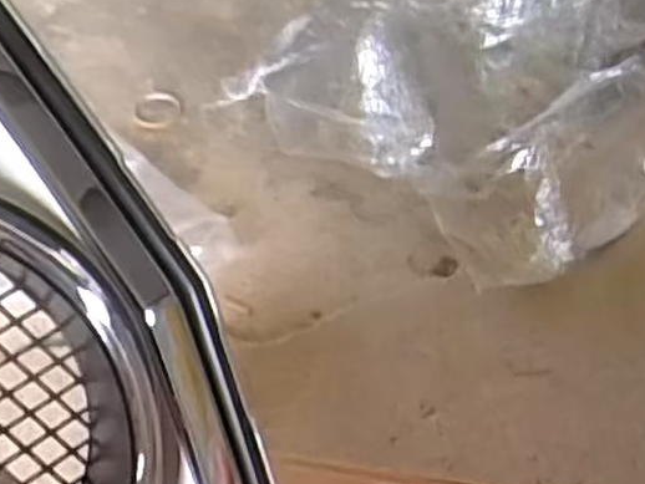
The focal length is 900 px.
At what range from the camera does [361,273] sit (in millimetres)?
1260

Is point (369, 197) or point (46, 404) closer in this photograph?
point (46, 404)

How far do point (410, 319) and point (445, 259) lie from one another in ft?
0.466

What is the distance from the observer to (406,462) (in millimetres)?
1024

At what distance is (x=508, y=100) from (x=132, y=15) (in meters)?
0.741

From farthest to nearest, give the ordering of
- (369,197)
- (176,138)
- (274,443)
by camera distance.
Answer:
(176,138) → (369,197) → (274,443)

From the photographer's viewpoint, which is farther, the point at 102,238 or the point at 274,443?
the point at 274,443

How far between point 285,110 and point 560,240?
1.643 feet

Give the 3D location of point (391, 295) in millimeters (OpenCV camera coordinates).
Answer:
(94, 74, 1226)

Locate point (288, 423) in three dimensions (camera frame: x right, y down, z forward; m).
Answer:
(-0.041, 0.219, 1.074)

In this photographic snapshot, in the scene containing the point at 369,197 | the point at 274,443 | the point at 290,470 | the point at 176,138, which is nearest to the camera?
the point at 290,470

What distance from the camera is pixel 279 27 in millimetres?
1690

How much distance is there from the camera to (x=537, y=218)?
4.188ft

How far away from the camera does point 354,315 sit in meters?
1.189

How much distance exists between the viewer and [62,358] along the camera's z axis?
35.0 cm

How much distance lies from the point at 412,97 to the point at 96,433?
1149 mm

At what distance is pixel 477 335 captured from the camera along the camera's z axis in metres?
1.149

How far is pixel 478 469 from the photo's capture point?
3.330ft

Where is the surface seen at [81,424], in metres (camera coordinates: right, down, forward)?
(-0.094, 0.071, 0.349)

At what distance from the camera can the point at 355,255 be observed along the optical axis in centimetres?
129.0

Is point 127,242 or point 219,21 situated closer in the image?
point 127,242

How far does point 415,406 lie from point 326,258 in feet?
0.977

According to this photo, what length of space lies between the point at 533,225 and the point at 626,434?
348mm
